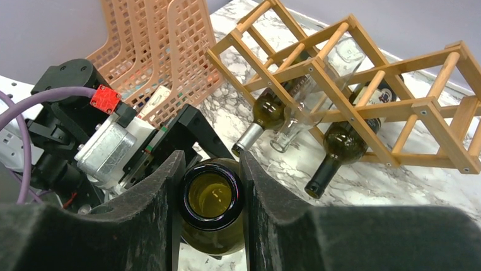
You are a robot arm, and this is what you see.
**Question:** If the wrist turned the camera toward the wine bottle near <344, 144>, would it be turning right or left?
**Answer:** right

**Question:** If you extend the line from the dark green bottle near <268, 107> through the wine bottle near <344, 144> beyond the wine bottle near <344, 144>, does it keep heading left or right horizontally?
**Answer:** right

